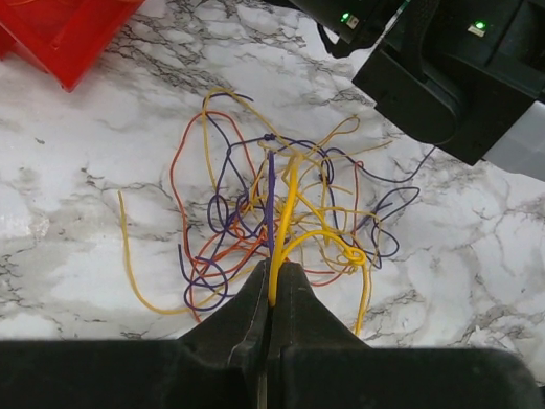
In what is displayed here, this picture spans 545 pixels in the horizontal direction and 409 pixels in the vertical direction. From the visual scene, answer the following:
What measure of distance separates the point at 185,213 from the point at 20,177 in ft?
0.37

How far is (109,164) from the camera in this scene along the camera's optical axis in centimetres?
30.7

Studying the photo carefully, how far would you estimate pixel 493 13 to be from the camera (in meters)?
0.18

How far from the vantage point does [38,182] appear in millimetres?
289

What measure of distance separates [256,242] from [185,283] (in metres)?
0.07

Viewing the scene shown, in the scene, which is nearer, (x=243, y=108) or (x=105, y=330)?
(x=105, y=330)

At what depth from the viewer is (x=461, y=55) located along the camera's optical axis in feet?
0.55

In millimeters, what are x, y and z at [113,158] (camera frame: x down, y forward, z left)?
(-34, 309, 116)

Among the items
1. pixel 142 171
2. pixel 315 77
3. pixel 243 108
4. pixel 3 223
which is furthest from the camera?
pixel 315 77

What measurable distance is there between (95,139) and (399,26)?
0.747 feet

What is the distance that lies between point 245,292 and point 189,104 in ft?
0.84

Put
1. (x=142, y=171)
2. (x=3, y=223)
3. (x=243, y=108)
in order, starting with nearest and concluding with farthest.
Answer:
(x=3, y=223)
(x=142, y=171)
(x=243, y=108)

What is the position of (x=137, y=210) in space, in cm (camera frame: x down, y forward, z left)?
(0.5, 30.9, 9.9)

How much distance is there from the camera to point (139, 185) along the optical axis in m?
0.31

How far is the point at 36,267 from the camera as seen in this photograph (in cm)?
28.0

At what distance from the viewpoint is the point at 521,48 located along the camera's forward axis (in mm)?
173

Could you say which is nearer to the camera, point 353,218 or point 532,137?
point 532,137

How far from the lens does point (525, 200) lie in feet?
1.52

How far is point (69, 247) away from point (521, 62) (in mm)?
289

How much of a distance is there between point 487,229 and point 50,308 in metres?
0.42

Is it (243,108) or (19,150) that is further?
(243,108)

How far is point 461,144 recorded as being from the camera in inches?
7.88

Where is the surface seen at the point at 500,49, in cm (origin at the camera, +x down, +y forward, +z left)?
(-6.6, 17.0, -9.7)
